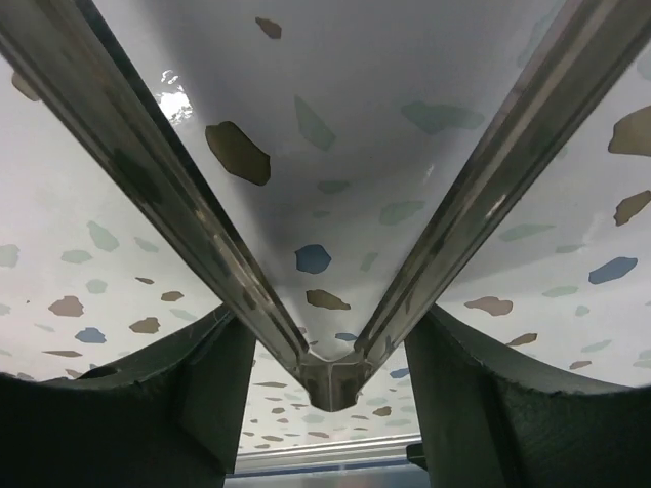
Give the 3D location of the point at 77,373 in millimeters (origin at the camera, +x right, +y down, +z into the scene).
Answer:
(-137, 72, 222)

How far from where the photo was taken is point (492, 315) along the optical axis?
0.516 ft

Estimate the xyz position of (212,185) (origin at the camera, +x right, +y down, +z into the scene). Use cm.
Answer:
(-3.0, -1.6, 10.9)

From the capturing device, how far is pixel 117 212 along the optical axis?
0.120 meters

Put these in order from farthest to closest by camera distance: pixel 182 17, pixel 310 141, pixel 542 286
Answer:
pixel 542 286 > pixel 310 141 > pixel 182 17

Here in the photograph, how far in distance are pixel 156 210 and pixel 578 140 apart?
0.314ft

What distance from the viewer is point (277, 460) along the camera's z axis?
1.236 feet

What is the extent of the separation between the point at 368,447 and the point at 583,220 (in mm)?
277

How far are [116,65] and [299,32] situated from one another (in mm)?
33

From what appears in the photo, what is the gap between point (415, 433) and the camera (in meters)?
0.294

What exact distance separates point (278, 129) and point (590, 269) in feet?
0.367

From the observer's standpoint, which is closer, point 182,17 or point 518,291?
point 182,17

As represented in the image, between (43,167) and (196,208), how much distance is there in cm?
5.4

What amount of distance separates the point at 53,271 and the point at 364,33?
0.441ft

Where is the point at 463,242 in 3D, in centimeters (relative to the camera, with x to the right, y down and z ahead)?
(3.0, 0.0, 8.8)

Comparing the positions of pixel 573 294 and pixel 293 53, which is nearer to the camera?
pixel 293 53

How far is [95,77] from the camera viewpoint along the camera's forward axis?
0.061 m

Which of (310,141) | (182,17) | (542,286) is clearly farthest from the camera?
(542,286)

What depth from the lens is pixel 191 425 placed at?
3.16 inches

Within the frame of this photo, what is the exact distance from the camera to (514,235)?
120 millimetres

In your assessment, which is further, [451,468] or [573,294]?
[573,294]

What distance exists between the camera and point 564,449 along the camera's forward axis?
0.167 feet

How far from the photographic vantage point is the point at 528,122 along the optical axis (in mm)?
67
